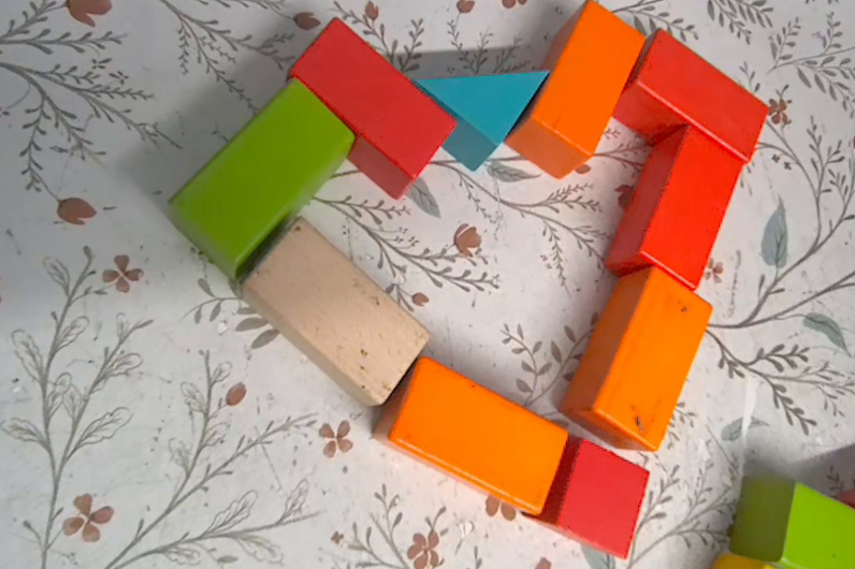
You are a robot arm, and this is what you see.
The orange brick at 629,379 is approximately 0.037 m in width.
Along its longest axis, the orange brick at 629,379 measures 0.062 m.
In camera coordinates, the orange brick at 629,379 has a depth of 0.265 m.
